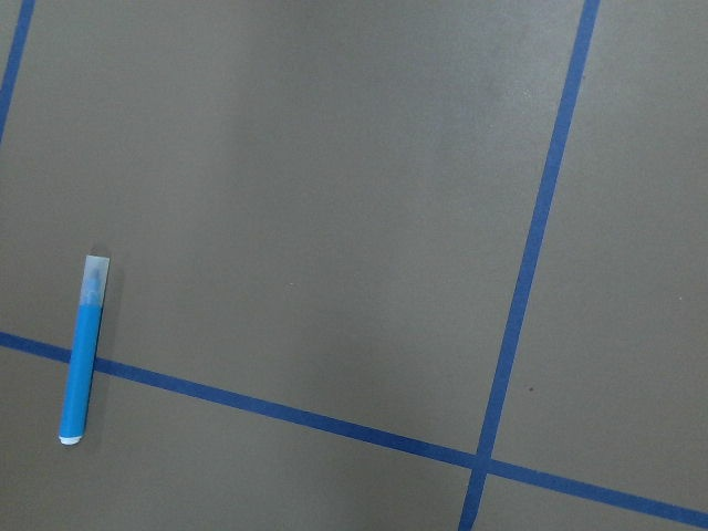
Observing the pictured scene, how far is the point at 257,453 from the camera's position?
0.356 m

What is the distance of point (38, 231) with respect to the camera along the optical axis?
37.3 centimetres

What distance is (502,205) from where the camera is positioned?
1.150ft

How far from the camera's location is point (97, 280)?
360mm

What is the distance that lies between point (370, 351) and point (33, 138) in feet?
0.960

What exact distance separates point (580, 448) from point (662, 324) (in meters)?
0.099

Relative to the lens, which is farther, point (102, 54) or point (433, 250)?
point (102, 54)

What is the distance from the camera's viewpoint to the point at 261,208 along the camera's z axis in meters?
0.362

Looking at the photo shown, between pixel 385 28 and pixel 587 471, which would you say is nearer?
pixel 587 471

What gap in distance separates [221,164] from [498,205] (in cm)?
19.7

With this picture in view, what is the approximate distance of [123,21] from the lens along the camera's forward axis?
0.375 meters

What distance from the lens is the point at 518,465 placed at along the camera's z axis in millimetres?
343

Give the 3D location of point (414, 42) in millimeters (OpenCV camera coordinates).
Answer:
(42, -156, 359)

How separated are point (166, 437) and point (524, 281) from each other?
0.895 feet

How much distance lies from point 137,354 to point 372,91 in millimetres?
251

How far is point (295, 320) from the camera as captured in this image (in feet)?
1.172

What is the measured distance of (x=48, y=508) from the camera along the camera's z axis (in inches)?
14.34

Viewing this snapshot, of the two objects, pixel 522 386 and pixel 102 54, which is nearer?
pixel 522 386

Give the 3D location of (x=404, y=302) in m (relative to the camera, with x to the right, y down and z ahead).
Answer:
(0.035, 0.027, 0.352)

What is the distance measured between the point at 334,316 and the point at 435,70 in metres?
0.187

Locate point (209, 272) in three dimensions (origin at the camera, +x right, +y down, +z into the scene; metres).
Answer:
(-0.103, 0.006, 0.363)
